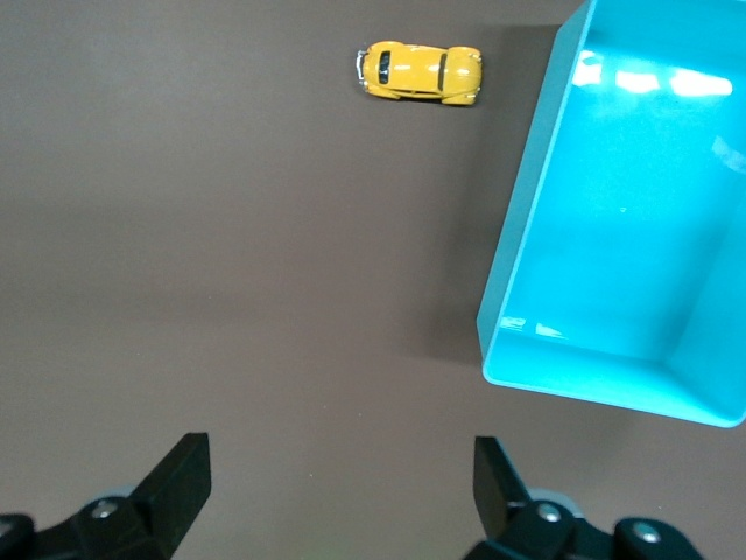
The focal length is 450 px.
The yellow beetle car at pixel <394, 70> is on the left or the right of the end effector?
Right, as far as I can tell.
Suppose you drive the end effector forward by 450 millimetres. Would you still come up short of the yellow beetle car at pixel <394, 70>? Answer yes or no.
no
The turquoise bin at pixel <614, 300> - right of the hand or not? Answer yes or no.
yes
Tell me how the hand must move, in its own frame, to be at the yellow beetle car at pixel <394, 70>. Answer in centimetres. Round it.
The gripper should go 3 centimetres right, 22 centimetres up and 25 centimetres forward.
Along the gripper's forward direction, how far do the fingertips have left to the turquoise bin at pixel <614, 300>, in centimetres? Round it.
I'd say 31 centimetres.
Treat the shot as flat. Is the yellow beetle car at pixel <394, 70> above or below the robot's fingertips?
The yellow beetle car at pixel <394, 70> appears above the robot's fingertips in the shot.
